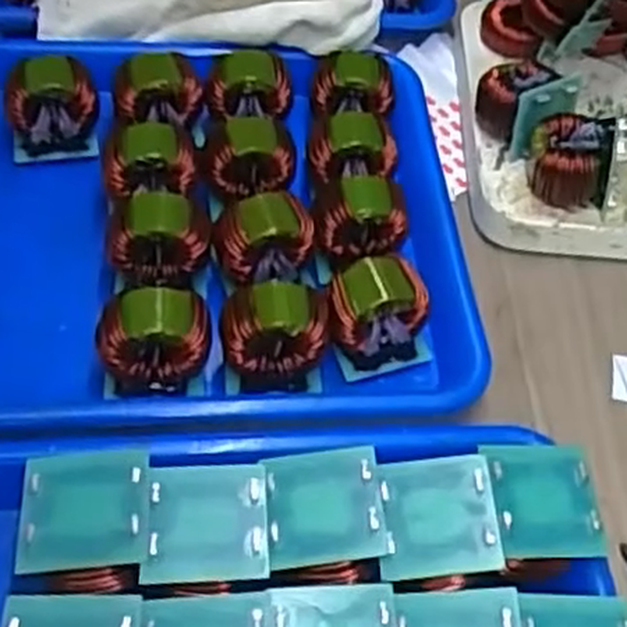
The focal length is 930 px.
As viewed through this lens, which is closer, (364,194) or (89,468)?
(89,468)

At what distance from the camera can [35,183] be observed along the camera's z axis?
519 millimetres

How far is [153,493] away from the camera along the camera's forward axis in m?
0.37

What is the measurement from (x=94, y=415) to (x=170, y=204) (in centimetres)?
11.0

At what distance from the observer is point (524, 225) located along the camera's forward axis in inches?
19.84

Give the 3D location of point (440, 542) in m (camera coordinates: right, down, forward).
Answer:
(0.049, 0.087, 0.369)

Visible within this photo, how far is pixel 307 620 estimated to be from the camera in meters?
0.35

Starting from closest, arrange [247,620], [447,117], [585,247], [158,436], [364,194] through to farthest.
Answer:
[247,620] < [158,436] < [364,194] < [585,247] < [447,117]

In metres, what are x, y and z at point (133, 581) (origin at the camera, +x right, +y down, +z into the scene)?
(-0.066, 0.097, 0.354)

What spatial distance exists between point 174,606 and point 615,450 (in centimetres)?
22.7

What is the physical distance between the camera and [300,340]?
0.42 m

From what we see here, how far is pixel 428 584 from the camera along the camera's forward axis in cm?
36.1

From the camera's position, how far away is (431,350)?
46.4 centimetres

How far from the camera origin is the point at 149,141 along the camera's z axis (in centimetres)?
47.2

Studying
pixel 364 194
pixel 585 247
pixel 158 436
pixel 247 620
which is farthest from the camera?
pixel 585 247

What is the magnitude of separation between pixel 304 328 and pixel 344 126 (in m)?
0.13

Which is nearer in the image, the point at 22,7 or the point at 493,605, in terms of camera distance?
the point at 493,605

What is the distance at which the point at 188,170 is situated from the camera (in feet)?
1.57

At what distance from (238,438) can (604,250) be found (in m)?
0.24

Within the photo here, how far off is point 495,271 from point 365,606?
0.23 m

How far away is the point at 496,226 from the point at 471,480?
0.584 feet

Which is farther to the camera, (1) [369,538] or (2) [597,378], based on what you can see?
(2) [597,378]

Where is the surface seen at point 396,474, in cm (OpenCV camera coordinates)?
(3.3, 6.3, 38.1)
